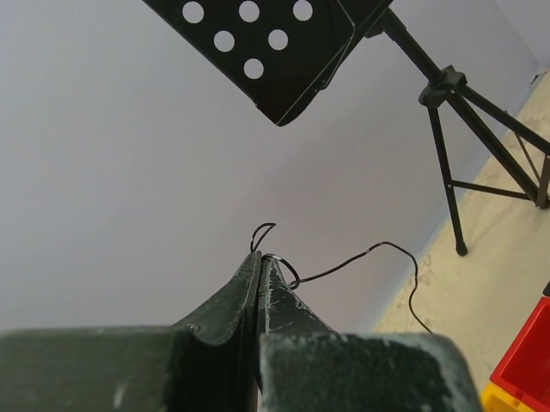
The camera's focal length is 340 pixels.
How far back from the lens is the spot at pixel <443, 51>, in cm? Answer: Around 73.2 cm.
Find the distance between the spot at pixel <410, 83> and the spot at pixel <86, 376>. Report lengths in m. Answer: Around 0.792 m.
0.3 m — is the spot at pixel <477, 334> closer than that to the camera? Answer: No.
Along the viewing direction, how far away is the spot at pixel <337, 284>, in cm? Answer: Around 70.2 cm.
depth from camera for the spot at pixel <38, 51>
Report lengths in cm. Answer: Around 51.6 cm.
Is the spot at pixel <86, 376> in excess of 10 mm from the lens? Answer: Yes.
